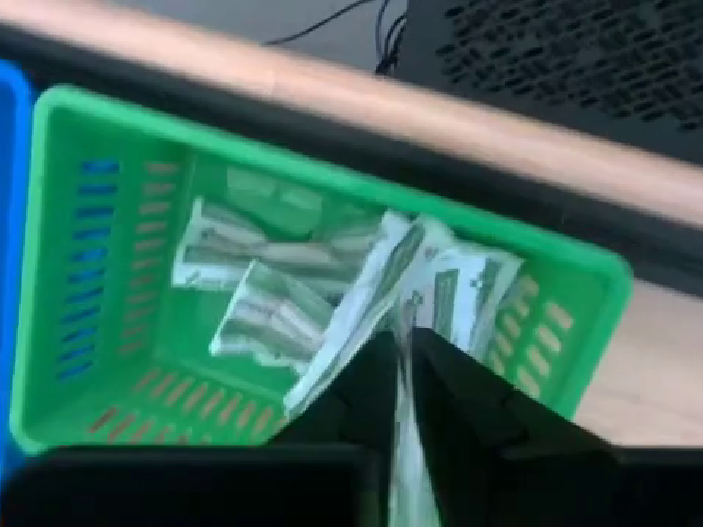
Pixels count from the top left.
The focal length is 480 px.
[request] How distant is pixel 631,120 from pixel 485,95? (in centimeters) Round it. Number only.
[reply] 12
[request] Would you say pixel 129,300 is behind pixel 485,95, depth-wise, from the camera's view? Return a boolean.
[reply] false
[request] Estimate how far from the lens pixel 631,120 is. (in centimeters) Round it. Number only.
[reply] 39
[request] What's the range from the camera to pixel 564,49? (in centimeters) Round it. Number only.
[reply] 38
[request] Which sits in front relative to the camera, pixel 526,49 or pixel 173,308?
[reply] pixel 173,308
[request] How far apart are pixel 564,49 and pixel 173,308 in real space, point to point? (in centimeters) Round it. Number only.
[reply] 36
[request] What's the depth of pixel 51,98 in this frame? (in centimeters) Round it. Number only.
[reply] 12
